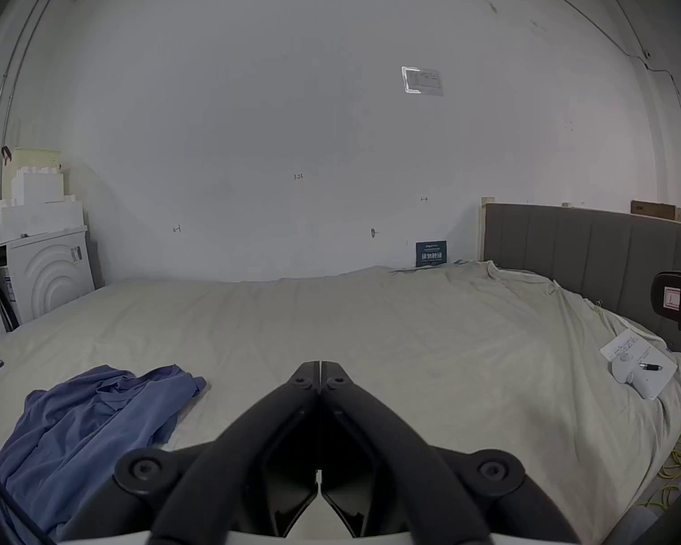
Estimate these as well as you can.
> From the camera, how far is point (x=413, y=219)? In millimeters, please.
roughly 1209 mm
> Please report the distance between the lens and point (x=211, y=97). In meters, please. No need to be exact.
roughly 0.93 m
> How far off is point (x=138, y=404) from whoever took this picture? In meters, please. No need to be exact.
roughly 0.29 m
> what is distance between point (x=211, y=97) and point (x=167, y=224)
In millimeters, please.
roughly 686 mm
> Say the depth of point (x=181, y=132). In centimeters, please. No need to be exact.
roughly 96 cm
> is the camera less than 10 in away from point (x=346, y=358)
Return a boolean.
false
